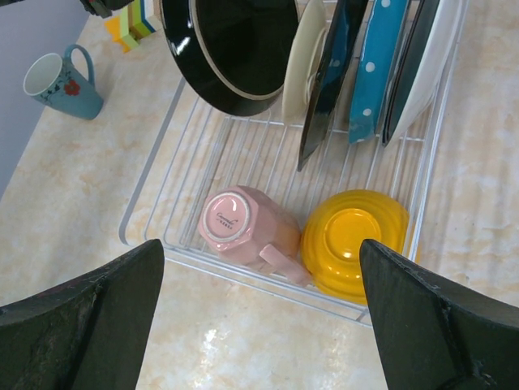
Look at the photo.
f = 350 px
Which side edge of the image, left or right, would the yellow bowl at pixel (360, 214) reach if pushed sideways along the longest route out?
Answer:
left
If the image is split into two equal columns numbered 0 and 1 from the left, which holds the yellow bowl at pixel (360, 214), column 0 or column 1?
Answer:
column 1
